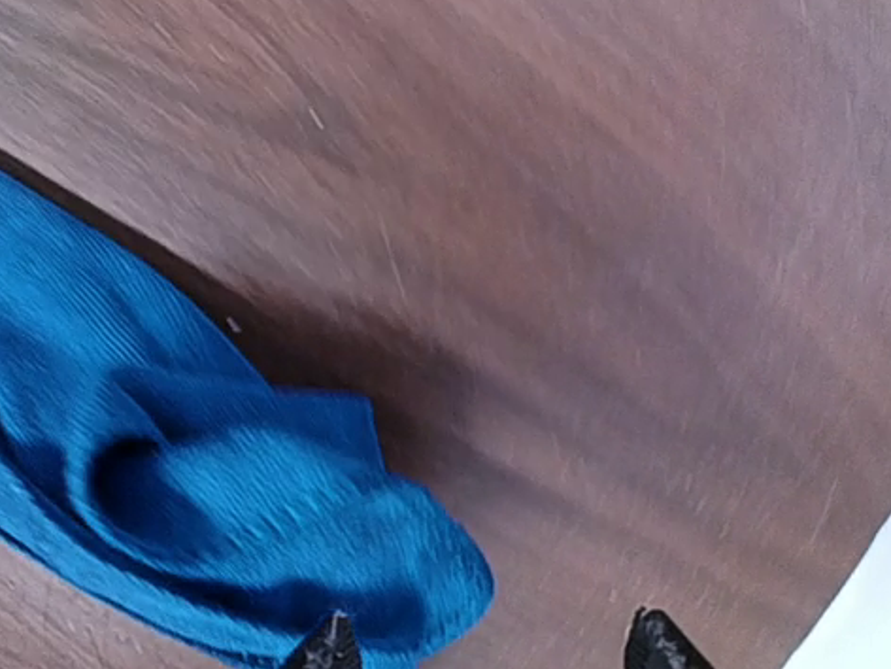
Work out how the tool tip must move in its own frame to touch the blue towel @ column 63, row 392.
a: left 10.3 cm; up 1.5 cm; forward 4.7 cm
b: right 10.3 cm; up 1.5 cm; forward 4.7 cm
a
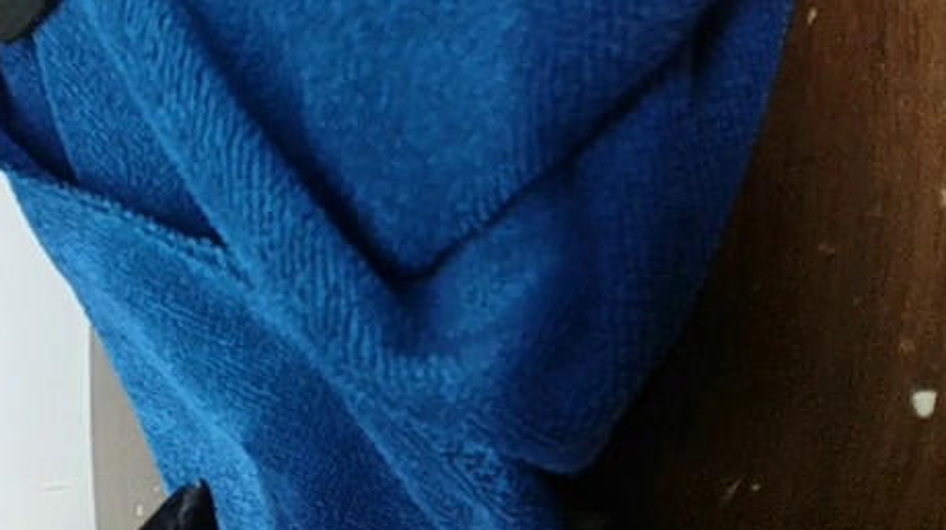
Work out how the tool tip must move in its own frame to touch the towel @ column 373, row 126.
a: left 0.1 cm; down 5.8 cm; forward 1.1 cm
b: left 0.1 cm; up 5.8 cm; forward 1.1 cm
b
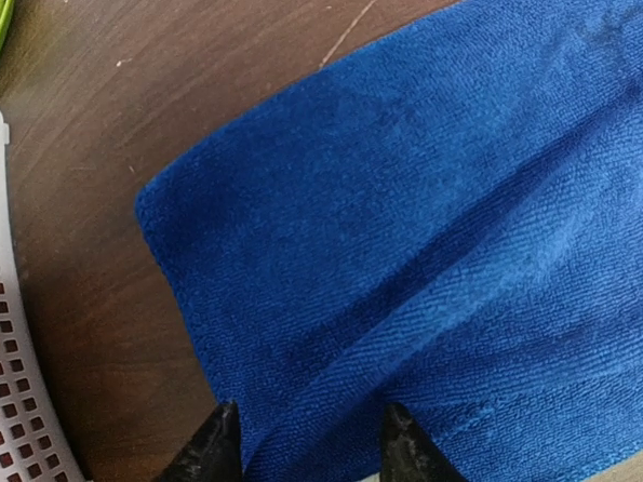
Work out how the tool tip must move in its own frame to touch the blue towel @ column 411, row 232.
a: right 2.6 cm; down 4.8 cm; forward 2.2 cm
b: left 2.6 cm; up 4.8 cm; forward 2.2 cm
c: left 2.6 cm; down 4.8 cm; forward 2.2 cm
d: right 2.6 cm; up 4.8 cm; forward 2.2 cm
d
